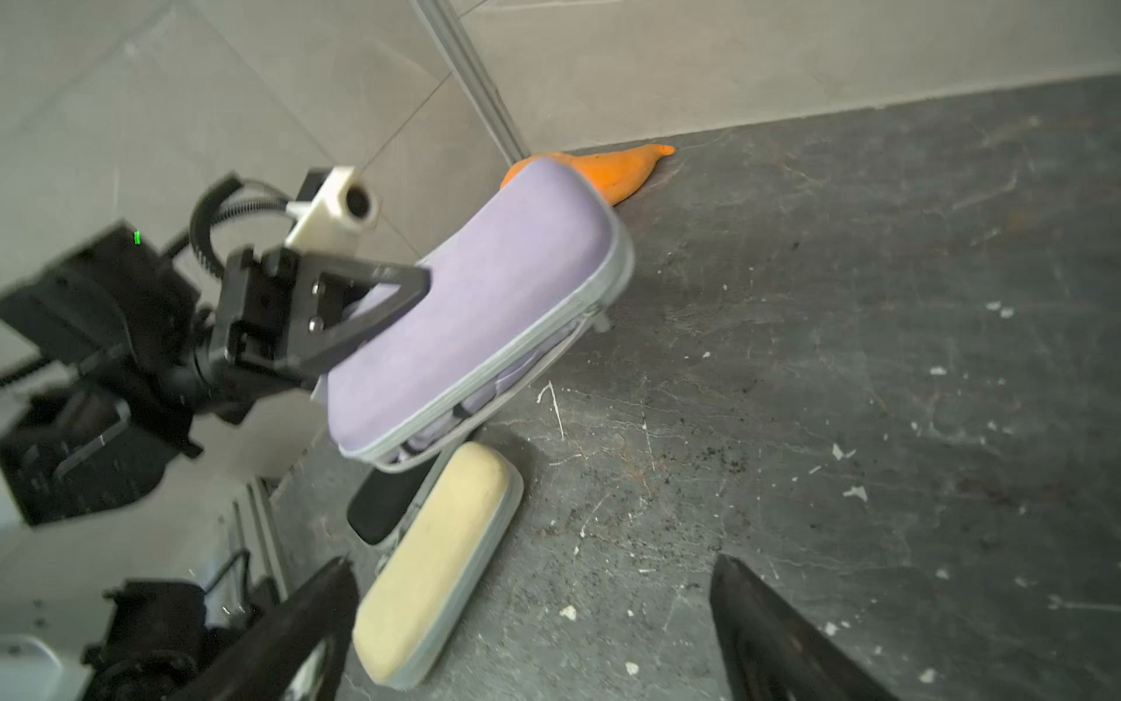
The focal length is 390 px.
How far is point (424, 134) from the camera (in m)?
0.691
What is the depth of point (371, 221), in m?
0.277
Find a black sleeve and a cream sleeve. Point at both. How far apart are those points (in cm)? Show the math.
Black sleeve: at (386, 504), depth ≈ 37.6 cm
Cream sleeve: at (437, 558), depth ≈ 30.9 cm
Offset across the image ≈ 6.8 cm
Depth offset = 37.6 - 30.9 = 6.7 cm
Distance = √(offset across the image² + depth offset²) = √(6.8² + 6.7²) = 9.5 cm
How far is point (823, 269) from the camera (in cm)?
31.9
